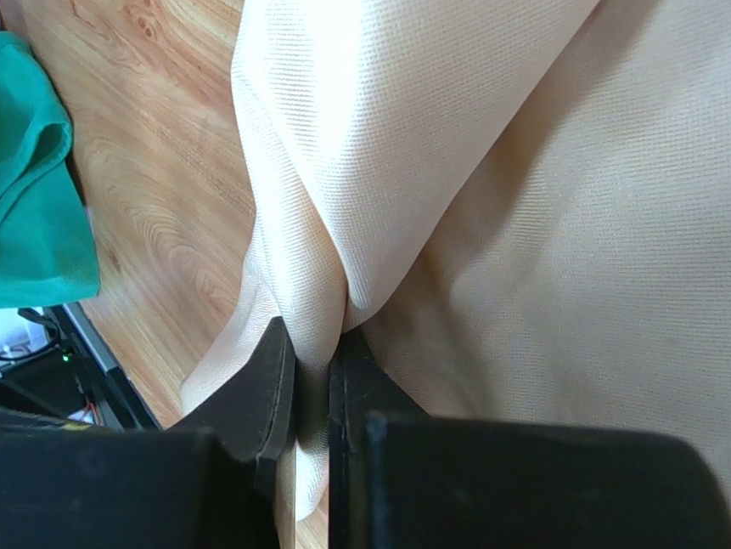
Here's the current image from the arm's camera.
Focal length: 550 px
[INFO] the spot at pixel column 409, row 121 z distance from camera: 8.9 centimeters
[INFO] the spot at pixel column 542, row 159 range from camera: 9.8 centimeters
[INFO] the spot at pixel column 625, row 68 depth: 8.5 centimeters
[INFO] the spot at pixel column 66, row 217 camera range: 31.3 centimeters
